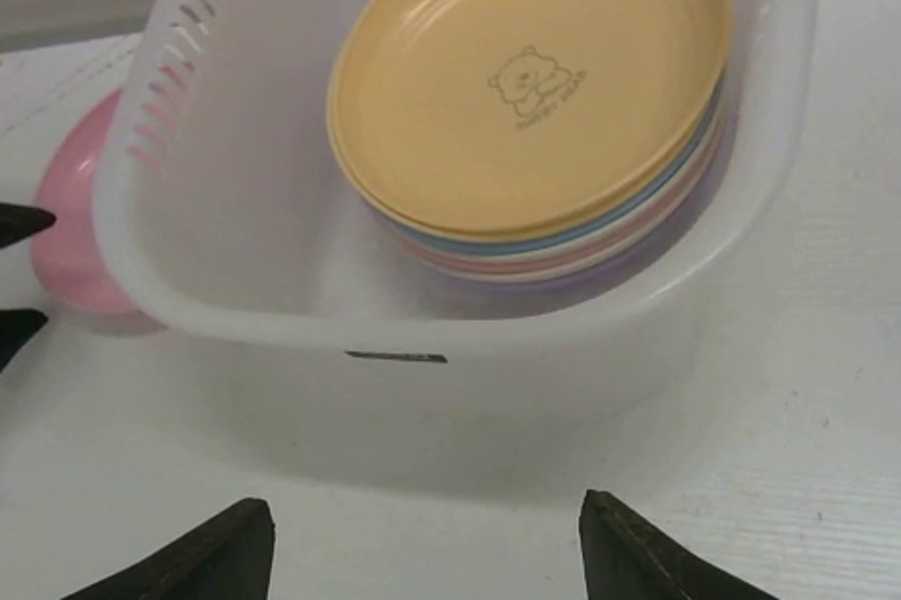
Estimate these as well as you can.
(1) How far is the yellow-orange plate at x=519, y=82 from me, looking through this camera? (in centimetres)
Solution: 40.0 cm.
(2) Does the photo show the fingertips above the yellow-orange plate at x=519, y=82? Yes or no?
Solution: No.
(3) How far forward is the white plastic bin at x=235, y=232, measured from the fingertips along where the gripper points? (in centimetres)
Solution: 24.7 cm.
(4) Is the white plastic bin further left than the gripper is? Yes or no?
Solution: Yes.
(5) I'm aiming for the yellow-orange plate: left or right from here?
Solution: Right.
